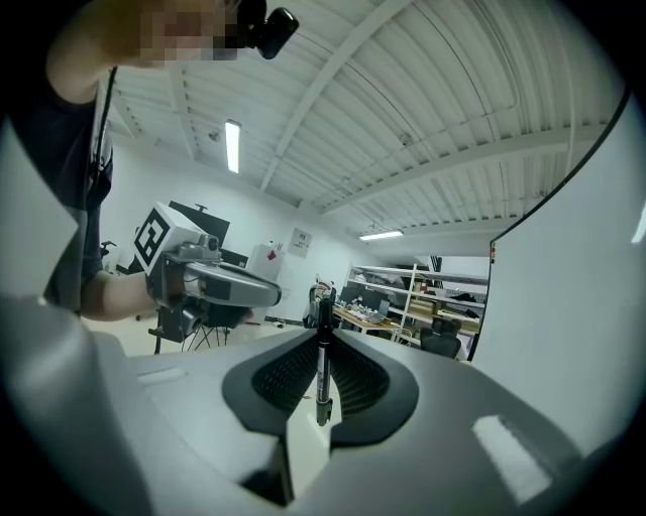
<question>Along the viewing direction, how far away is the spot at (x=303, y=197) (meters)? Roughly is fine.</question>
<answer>3.4</answer>
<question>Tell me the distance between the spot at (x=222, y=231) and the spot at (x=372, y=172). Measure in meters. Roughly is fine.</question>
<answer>2.7</answer>
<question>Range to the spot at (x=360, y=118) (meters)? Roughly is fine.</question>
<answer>1.3</answer>
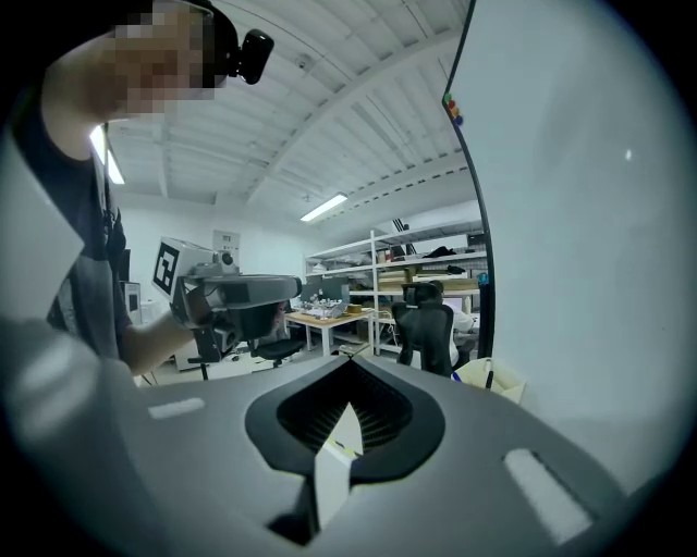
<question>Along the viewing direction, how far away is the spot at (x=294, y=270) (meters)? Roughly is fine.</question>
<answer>3.5</answer>
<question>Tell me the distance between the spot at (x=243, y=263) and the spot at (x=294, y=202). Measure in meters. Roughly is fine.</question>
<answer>1.6</answer>
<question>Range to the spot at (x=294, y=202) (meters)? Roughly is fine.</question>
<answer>3.1</answer>
